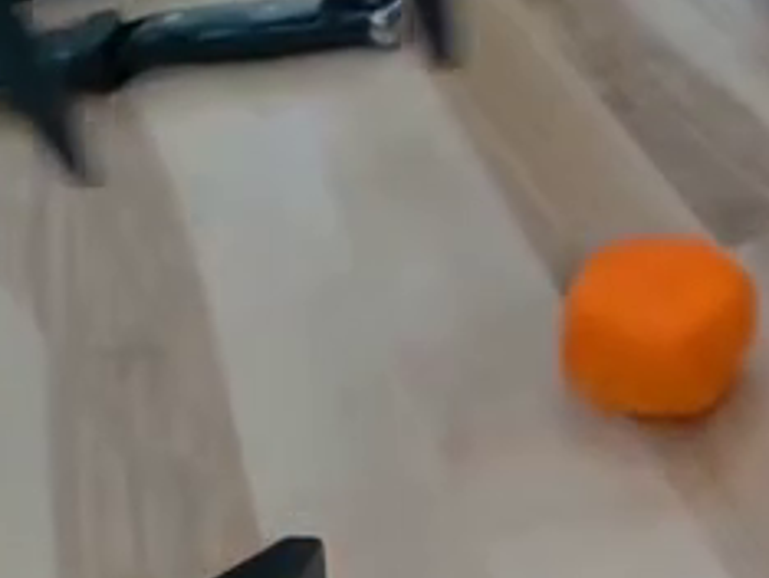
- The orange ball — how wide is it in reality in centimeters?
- approx. 4.1 centimeters
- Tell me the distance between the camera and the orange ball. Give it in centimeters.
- approx. 21.8 centimeters
